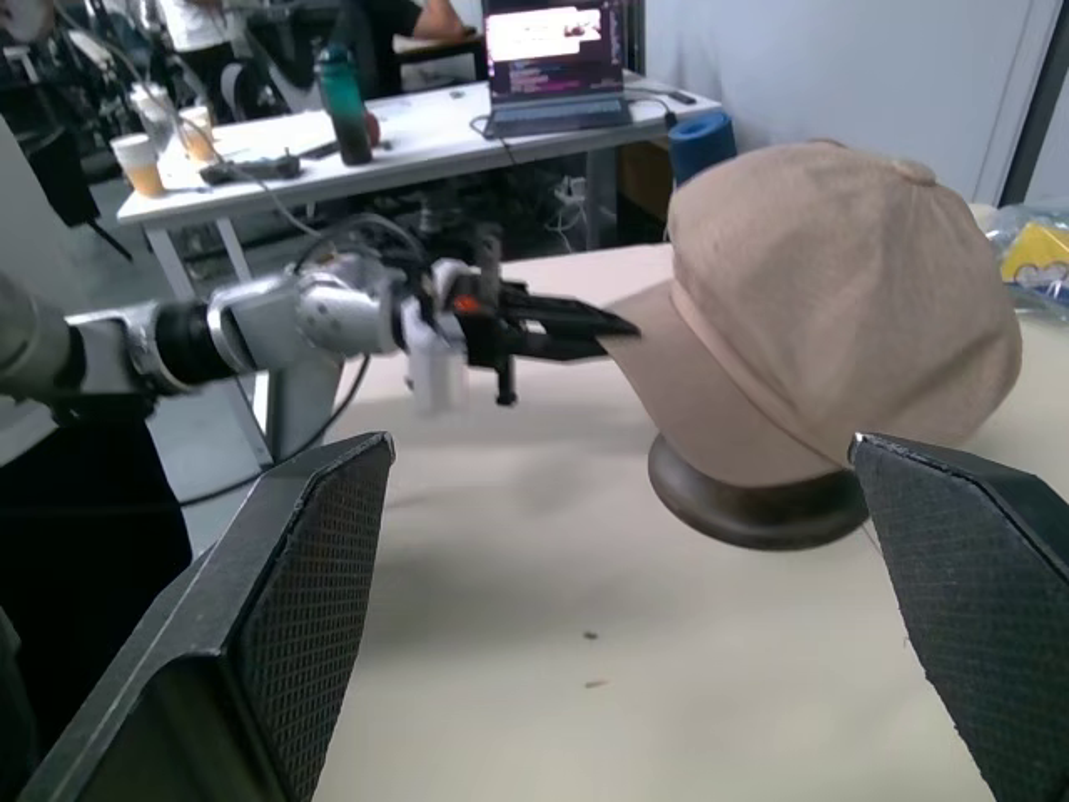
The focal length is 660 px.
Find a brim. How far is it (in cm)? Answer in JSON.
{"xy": [689, 393], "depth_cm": 38.8}
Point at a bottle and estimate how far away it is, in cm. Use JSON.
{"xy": [336, 67], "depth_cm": 112.2}
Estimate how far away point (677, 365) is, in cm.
39.5
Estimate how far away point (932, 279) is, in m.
0.33
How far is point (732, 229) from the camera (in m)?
0.35
